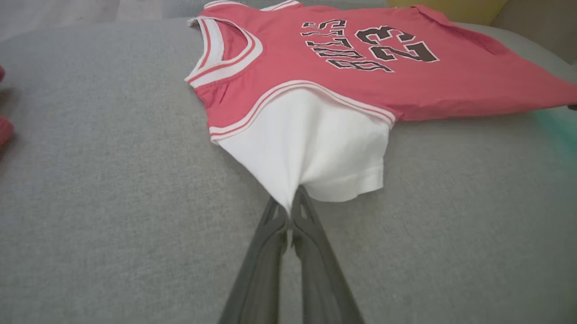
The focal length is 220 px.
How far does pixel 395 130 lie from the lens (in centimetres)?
20.3

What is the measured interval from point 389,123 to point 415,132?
0.178ft

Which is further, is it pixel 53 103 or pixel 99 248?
pixel 53 103

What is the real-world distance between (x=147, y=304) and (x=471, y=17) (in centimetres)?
90.2

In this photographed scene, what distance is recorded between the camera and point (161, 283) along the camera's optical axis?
0.401 feet

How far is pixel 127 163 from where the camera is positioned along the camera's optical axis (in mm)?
155

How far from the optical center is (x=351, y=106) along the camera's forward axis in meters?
0.17

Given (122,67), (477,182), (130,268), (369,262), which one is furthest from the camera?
(122,67)

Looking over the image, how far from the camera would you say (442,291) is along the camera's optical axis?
0.477 feet

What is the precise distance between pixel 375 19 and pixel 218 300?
41.0 cm

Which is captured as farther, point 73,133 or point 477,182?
point 477,182

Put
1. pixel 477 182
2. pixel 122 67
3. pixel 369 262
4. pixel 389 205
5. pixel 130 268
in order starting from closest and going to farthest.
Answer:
pixel 130 268 < pixel 369 262 < pixel 389 205 < pixel 477 182 < pixel 122 67

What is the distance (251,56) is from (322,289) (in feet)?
0.74

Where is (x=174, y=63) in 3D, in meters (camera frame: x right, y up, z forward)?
(-0.117, 0.111, 0.222)

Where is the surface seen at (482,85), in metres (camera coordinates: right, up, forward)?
(0.209, 0.094, 0.229)

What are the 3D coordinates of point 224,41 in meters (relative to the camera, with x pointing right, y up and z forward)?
(-0.069, 0.142, 0.236)

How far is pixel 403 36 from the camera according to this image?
30.2 centimetres

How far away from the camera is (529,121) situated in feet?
0.81

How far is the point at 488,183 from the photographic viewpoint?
0.627ft

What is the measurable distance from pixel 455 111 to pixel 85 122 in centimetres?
32.7

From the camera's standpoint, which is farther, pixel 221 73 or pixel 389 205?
pixel 221 73

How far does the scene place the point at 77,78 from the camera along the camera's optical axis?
197 millimetres

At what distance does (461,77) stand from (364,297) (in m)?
0.26
